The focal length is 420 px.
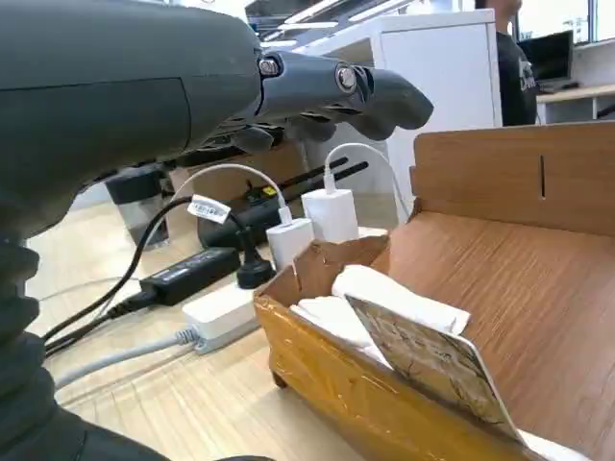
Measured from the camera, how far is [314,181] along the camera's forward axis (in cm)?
61.5

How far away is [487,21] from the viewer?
490 mm

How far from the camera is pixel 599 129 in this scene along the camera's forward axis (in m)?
0.197

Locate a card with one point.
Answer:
(431, 369)

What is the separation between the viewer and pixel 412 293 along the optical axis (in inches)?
9.20
